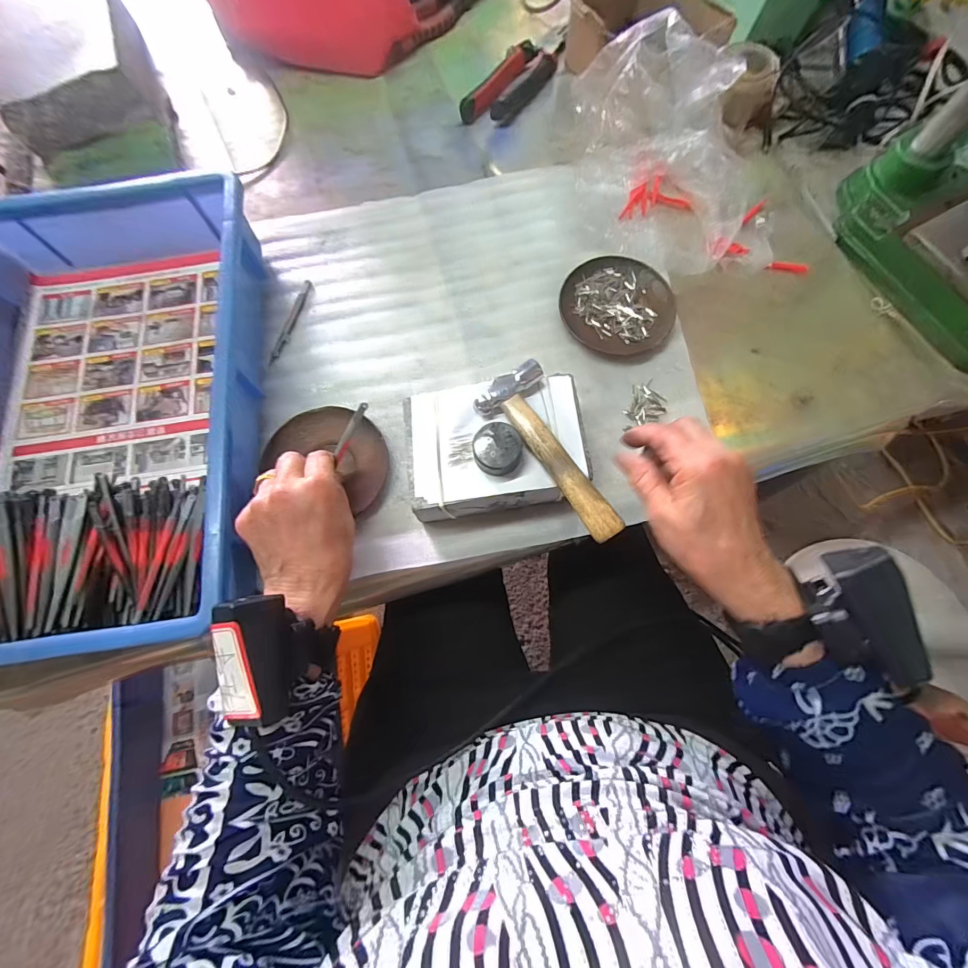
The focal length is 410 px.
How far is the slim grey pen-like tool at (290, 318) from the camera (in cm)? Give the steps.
Opposite edges: (310, 281), (269, 366)
Actual size across the view ≈ 10.0 cm
Apparent size = √((310 - 269)² + (366 - 281)²) = 94 px
Depth = focal length × actual size / apparent size = 410 × 10.0 / 94 = 43.6 cm
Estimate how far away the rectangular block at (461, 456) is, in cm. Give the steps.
Opposite edges: (411, 462), (583, 432)
Actual size across the view ≈ 15.3 cm
Apparent size = √((583 - 411)² + (462 - 432)²) = 175 px
Depth = focal length × actual size / apparent size = 410 × 15.3 / 175 = 35.8 cm
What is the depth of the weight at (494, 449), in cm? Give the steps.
Opposite edges: (498, 421), (498, 477)
Actual size across the view ≈ 4.4 cm
Apparent size = 477 - 421 = 56 px
Depth = focal length × actual size / apparent size = 410 × 4.4 / 56 = 32.2 cm
